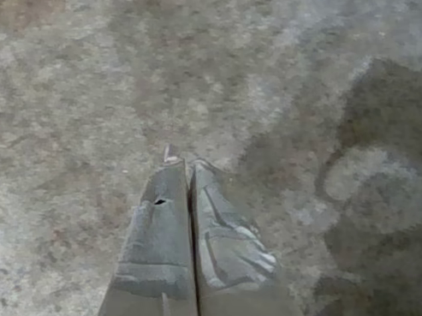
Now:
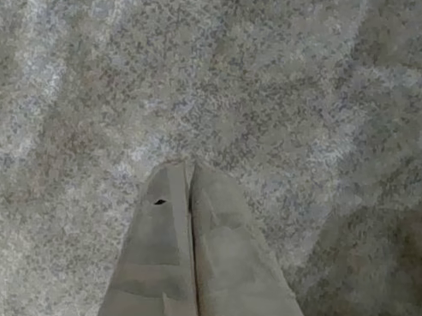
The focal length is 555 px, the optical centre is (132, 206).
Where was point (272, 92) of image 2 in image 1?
out of view
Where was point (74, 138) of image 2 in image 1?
[270, 172]
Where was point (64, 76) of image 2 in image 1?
[285, 112]
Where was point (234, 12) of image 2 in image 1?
out of view
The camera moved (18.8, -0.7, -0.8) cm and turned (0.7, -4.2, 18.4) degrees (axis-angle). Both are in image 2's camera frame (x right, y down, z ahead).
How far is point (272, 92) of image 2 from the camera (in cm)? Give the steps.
Match in image 1: out of view, so can't triangulate
Depth ≈ 46.1 cm
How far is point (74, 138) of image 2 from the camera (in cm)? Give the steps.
Match in image 1: (270, 172)
Lens distortion: small
Corrected for the turn = (270, 172) rotated by (-0.7, 4.2, -18.4) degrees = (296, 129)
Parallax in x = 296 - 74 = 222 px
Pixels from centre = 296 - 132 = 164 px
Depth = (focal length * move right - pixels from centre * move ahead) / parallax = (555 * 18.8 - 164 * (-0.8)) / 222 = (10434 - (-131.2)) / 222 = 10565.2 / 222 = 47.6 cm
